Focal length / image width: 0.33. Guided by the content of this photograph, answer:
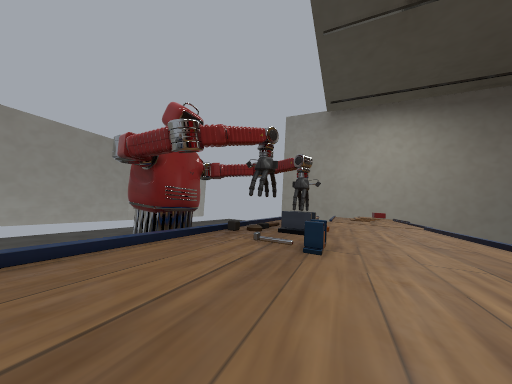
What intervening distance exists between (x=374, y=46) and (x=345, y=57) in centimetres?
74.2

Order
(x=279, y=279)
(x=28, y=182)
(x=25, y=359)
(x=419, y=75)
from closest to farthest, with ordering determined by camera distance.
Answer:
(x=25, y=359) → (x=279, y=279) → (x=28, y=182) → (x=419, y=75)

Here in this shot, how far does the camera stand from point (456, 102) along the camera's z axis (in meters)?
6.994

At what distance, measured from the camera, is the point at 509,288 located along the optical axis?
1.113ft

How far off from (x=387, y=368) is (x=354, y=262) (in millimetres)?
327

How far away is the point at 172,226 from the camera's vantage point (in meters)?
0.909

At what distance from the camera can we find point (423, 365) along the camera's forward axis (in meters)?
0.156

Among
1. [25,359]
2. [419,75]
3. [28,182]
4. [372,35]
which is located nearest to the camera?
[25,359]

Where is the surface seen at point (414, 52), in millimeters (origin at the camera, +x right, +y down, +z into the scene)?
(4521, -3979, 5345)

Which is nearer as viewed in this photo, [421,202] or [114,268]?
[114,268]

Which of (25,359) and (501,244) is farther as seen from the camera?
(501,244)

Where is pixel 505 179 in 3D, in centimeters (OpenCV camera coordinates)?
(839.8, -42.1, 630.7)

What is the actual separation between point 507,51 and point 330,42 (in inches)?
190.91

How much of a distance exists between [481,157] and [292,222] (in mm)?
9717

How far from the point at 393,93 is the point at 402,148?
2150 millimetres

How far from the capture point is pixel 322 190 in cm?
870.4

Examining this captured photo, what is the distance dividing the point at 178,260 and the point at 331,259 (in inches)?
14.05

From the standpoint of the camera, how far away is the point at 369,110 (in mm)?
8174

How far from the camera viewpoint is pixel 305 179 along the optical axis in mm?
929

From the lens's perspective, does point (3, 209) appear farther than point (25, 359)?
Yes

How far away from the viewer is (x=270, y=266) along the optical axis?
384mm

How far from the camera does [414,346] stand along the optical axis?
0.582ft

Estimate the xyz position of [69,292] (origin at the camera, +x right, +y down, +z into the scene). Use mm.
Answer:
(-237, 128, 238)
